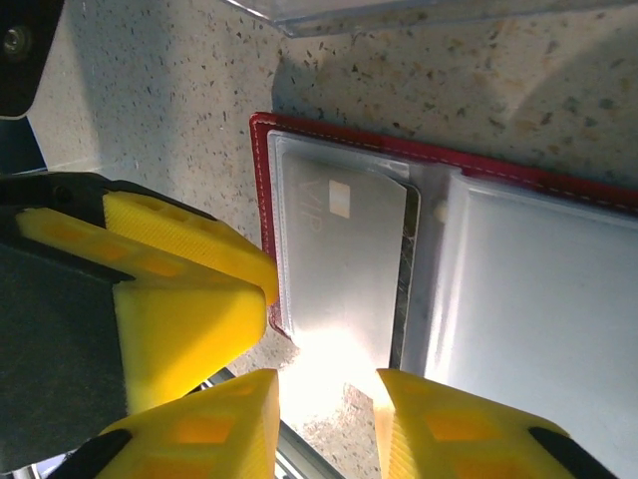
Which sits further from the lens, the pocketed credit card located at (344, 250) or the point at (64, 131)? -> the point at (64, 131)
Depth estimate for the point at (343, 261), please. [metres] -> around 0.133 metres
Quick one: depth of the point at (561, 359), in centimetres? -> around 9.0 centimetres
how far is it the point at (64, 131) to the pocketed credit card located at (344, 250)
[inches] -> around 14.6 inches
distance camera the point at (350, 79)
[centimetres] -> around 11.4 centimetres
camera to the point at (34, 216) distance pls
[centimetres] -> around 9.5 centimetres
